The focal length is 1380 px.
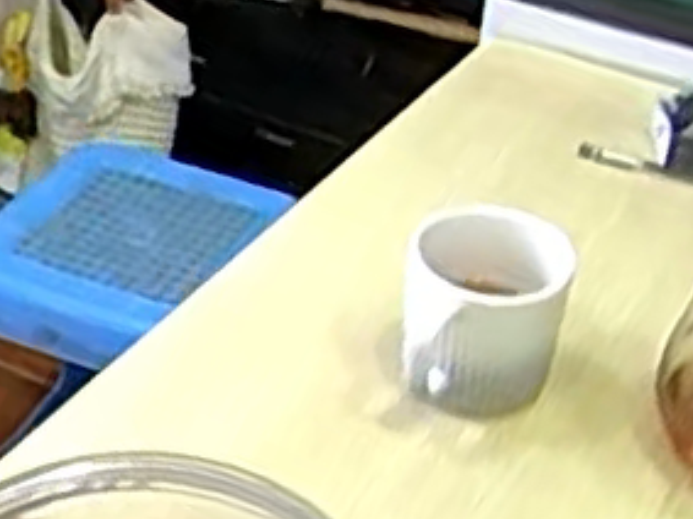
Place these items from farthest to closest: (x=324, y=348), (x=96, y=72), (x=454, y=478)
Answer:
(x=96, y=72) → (x=324, y=348) → (x=454, y=478)

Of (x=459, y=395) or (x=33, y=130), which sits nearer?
(x=459, y=395)

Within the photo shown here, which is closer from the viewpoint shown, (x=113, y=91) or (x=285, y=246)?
(x=285, y=246)

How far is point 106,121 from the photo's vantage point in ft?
5.008

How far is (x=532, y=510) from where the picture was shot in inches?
24.49

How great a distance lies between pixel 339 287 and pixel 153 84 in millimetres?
794

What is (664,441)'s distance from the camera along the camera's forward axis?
2.215 feet

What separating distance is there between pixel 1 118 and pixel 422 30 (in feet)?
1.612

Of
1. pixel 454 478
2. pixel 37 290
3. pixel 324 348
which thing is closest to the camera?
pixel 454 478

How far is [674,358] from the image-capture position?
687 millimetres

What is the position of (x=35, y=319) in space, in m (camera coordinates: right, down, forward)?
(-0.261, 0.050, 1.151)

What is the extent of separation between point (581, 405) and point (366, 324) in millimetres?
124

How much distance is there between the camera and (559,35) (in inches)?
40.54

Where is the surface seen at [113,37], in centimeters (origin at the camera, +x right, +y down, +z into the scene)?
(-25.8, -24.5, 151.0)

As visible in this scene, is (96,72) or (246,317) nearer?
(246,317)

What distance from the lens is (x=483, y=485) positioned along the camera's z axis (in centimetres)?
64.2

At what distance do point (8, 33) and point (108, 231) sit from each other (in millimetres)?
379

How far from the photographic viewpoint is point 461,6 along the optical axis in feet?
4.822

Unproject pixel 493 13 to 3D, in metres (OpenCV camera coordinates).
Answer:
(0.112, -0.188, 1.051)

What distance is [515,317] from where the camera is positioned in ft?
2.117

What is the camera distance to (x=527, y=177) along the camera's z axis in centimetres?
90.5

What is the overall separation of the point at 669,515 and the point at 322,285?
24.5cm

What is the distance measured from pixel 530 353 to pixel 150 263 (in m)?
0.634
